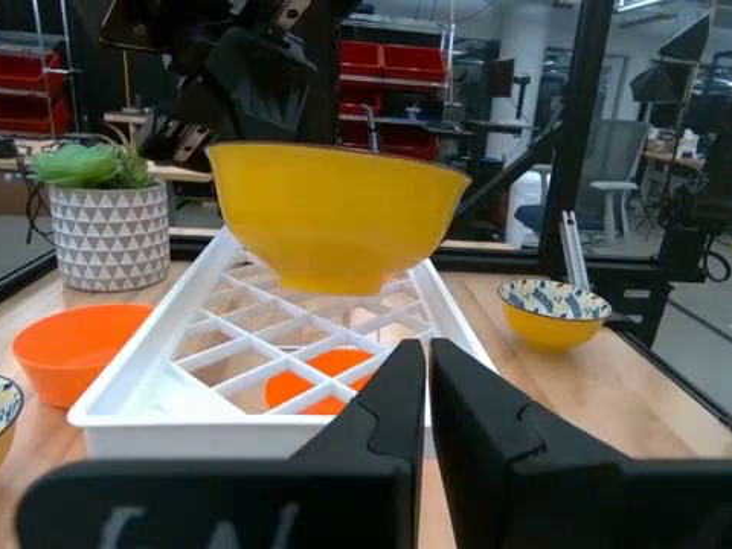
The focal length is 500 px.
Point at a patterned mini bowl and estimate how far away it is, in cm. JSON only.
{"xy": [537, 317], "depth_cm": 50.7}
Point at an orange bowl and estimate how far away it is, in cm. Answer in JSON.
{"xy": [66, 348], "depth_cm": 42.9}
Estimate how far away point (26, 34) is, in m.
4.446
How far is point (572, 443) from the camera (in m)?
0.063
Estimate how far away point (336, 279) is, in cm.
18.7
